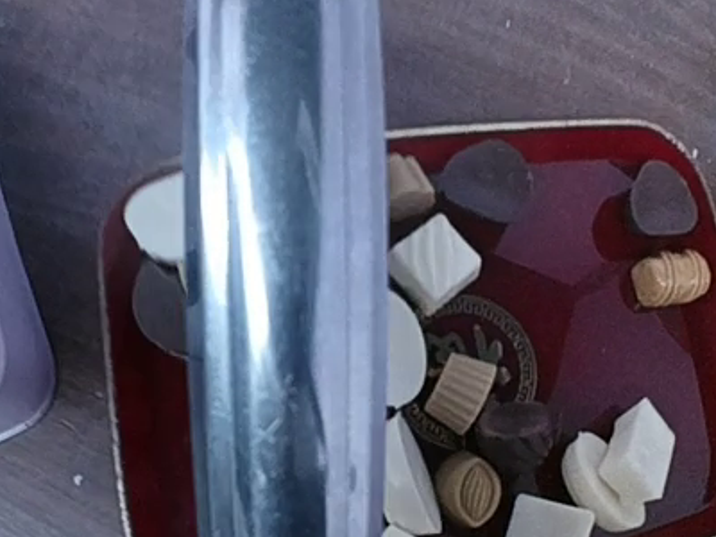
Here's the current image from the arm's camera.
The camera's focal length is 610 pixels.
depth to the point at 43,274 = 20 cm
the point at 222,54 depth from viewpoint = 5 cm
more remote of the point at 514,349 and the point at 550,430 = the point at 514,349
